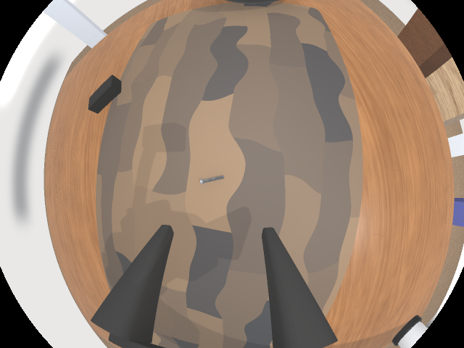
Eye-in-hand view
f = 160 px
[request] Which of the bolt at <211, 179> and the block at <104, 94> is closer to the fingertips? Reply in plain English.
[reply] Of the block at <104, 94> and the bolt at <211, 179>, the one closer to the gripper's fingertips is the bolt.
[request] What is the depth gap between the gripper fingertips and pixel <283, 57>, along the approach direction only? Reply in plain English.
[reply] The approach depth from the fingertips to pixel <283, 57> is about 11.1 cm.
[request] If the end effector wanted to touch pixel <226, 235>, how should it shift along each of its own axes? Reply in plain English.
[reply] The move that takes the tool tip to pixel <226, 235>, in its own frame, is 0.6 cm to the right, 2.8 cm down and 1.9 cm forward.
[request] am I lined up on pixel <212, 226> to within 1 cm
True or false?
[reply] False.
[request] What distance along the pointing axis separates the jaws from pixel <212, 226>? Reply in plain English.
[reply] The forward distance from the fingertips along the gripper's pointing direction to pixel <212, 226> is 2.5 cm.
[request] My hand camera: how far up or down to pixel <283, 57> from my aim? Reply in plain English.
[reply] The up/down move of the end effector in its own frame that lines it up with pixel <283, 57> is 12.6 cm up.
